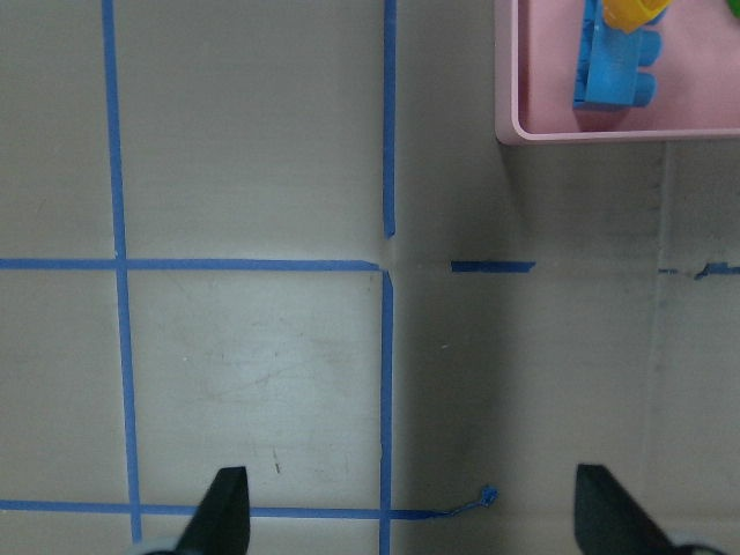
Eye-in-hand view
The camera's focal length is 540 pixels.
how far is the hand from the blue block at the finger tips
(Unit: cm)
about 37.7 centimetres
